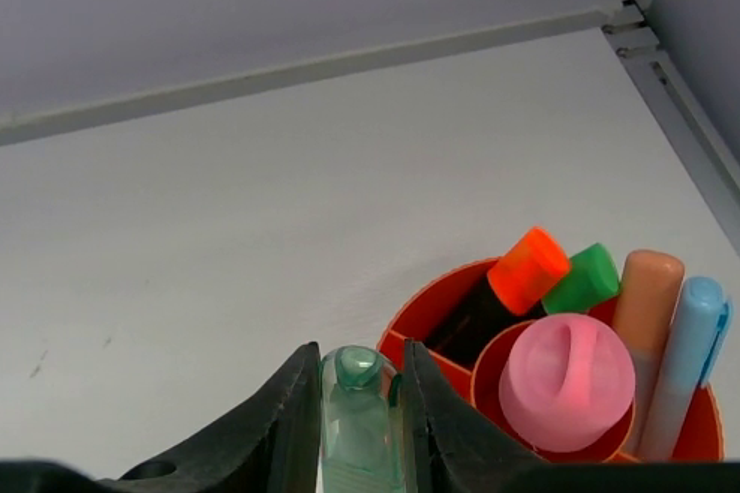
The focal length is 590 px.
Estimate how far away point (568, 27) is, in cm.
49.7
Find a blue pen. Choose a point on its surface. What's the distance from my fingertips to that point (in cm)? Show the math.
Where the fingertips would meet: at (362, 358), depth ~ 14.9 cm
Blue pen: at (704, 310), depth ~ 21.8 cm
Ahead = object depth - fingertip depth = 21.8 - 14.9 = 6.9 cm
Right of the fingertips ~ 12.4 cm
Down from the fingertips ~ -0.8 cm
Distance = sqrt(ahead**2 + right**2 + down**2) = sqrt(6.9**2 + 12.4**2 + (-0.8)**2) = 14.2 cm
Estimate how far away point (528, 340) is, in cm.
19.9
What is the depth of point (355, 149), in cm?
43.2
